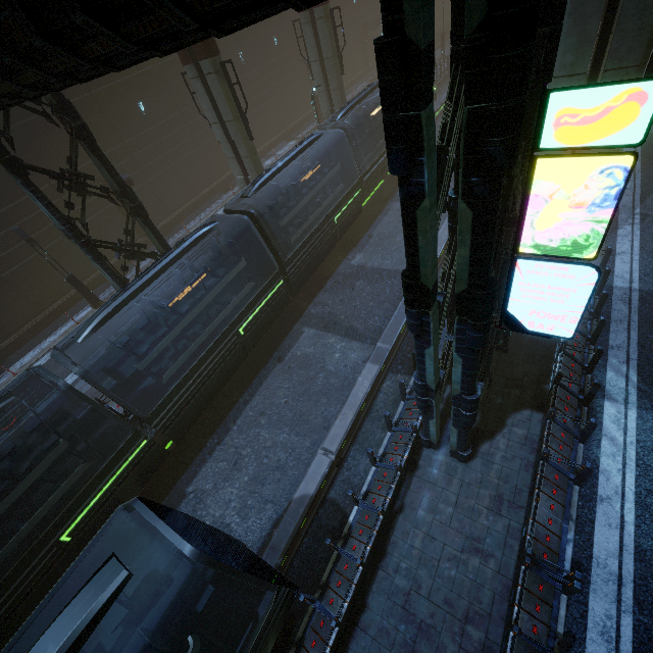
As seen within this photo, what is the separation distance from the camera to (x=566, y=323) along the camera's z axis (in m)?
4.52

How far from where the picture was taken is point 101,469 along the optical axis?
9906 millimetres

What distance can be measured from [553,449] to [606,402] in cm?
266

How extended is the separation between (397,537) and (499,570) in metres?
2.39

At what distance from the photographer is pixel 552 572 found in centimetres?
708

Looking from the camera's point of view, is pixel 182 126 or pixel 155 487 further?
pixel 182 126

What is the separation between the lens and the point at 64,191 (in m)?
21.8

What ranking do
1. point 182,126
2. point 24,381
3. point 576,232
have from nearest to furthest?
point 576,232, point 24,381, point 182,126

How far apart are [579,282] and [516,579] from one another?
7.08m

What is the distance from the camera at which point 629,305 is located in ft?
37.4

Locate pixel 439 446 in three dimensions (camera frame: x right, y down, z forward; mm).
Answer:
(3410, 3626, 9875)

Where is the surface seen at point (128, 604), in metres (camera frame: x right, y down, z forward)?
(-3.52, 4.93, 5.79)

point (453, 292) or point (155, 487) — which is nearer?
point (453, 292)

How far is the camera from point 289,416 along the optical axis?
518 inches

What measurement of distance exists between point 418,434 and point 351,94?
43401mm

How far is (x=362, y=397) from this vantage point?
12055 millimetres

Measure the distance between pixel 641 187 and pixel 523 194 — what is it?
1797cm

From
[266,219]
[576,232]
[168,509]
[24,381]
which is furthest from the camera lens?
[24,381]

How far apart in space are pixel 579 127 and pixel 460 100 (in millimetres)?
2621

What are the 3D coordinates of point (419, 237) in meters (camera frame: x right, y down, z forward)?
(1.30, -1.24, 4.54)

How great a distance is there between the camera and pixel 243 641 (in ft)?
20.6

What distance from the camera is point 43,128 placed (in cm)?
2020

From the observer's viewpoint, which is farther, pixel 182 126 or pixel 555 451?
pixel 182 126
